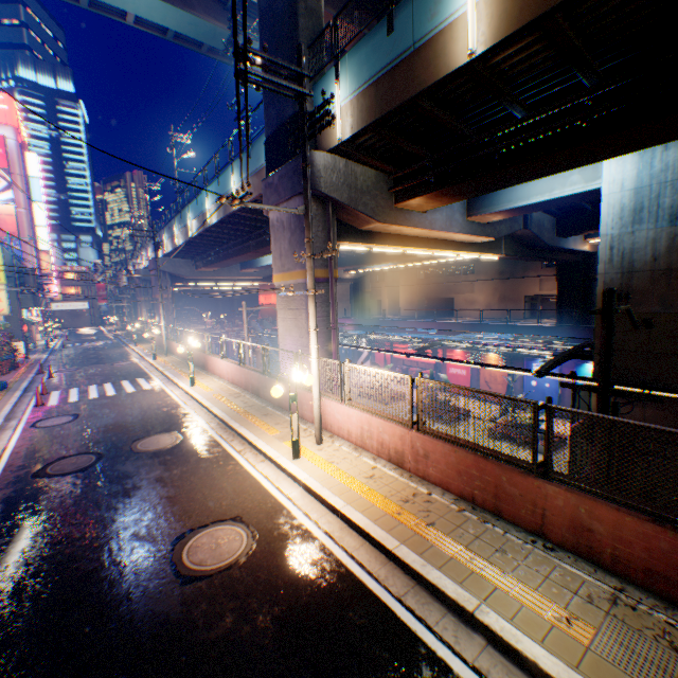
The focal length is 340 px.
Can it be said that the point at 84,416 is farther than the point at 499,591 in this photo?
Yes

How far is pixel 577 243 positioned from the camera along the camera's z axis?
2722cm

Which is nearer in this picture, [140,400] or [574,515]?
[574,515]

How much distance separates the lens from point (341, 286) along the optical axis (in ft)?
185

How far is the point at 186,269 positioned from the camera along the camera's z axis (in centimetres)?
3950

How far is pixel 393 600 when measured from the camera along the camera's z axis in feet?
15.4

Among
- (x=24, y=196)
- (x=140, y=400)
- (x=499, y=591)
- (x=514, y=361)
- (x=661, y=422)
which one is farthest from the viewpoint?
(x=24, y=196)

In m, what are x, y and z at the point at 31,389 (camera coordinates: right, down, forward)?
(-16.28, 2.66, 17.94)

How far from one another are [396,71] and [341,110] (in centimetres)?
256

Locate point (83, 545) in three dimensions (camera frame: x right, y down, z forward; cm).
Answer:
(-455, 367, 603)

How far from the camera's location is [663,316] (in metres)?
12.2

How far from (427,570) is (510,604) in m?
1.08

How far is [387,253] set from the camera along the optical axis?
124 ft

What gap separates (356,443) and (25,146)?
2763 inches

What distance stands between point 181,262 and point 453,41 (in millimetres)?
37413

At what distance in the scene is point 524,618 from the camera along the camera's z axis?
4.14 m

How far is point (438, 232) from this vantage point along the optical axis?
55.4ft

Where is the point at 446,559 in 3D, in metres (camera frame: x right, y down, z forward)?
(1.62, 3.32, 5.09)

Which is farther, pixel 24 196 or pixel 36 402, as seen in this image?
pixel 24 196

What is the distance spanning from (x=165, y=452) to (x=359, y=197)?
11.3 m

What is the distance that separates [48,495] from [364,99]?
13.7m

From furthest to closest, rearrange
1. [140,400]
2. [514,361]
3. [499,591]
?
[514,361]
[140,400]
[499,591]

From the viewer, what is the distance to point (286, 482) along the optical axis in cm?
779
